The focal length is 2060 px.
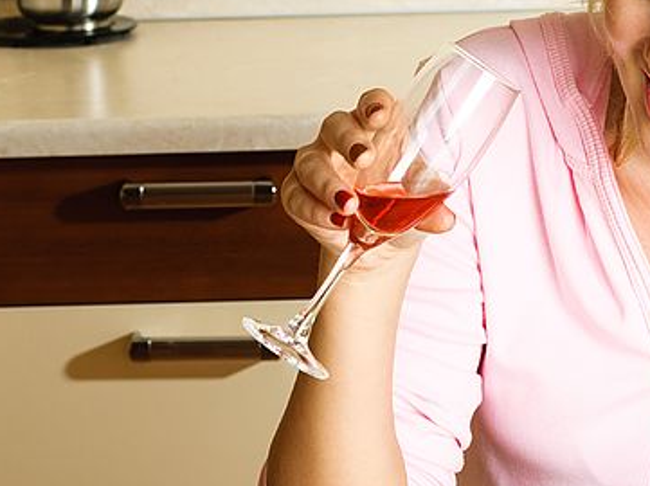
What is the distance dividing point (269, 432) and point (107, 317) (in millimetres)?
236

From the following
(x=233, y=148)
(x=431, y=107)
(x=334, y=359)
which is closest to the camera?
(x=431, y=107)

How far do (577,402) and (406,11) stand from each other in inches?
54.8

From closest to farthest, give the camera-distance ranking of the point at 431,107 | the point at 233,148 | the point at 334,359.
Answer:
the point at 431,107 → the point at 334,359 → the point at 233,148

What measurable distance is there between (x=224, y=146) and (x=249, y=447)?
374 mm

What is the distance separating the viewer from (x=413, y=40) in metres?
2.71

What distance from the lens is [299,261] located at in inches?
93.1

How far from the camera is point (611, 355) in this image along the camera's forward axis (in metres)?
1.58

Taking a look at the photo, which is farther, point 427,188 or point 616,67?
point 616,67

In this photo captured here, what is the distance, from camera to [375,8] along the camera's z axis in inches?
114

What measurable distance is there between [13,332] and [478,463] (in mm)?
867

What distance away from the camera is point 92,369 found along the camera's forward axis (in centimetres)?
241

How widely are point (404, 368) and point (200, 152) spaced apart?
0.84 metres

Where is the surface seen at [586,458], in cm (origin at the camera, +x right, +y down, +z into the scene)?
(20, 17, 158)

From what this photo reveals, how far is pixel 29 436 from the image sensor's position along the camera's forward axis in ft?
7.96

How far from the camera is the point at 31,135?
231 cm

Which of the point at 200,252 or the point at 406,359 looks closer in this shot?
the point at 406,359

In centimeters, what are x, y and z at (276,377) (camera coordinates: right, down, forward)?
(-6, 16, 241)

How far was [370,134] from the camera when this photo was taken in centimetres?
117

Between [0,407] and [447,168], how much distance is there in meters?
1.38

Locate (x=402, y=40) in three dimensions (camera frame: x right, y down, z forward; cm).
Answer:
(10, -26, 270)

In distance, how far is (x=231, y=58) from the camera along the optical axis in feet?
8.65

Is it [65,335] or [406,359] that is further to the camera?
[65,335]
